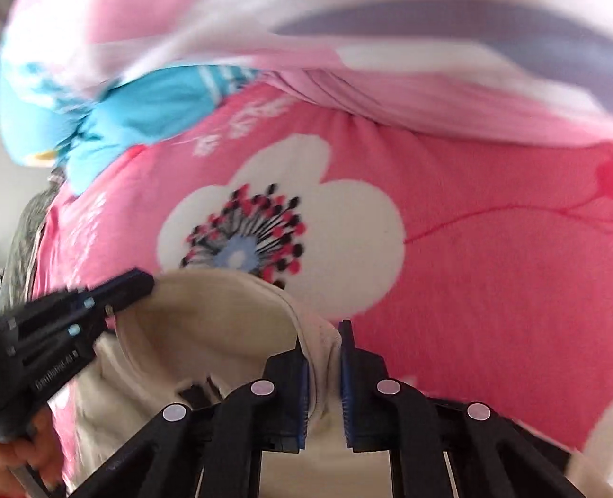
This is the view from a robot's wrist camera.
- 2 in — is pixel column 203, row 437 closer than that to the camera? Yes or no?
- no
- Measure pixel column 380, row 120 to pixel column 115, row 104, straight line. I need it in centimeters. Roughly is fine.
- ~36 cm
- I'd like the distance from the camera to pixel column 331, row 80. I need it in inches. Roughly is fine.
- 9 in from the camera.
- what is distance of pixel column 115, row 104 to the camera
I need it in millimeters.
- About 312 mm.
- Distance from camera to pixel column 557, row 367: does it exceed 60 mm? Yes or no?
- yes
